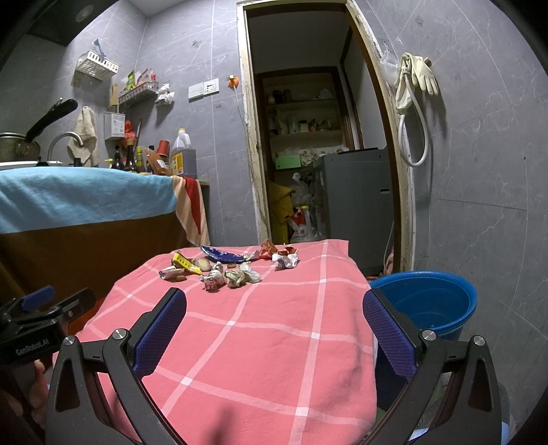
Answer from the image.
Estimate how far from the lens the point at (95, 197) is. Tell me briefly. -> It's 31.5 cm away.
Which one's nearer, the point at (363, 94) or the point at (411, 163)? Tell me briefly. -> I'd say the point at (411, 163).
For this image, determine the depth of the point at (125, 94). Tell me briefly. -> Its depth is about 80.5 cm.
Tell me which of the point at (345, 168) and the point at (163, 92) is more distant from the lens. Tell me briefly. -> The point at (345, 168) is further away.
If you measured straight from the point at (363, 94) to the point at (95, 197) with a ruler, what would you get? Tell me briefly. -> approx 196.2 cm
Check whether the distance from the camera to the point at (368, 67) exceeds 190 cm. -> No.
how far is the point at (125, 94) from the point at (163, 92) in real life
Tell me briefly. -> roughly 26.3 cm
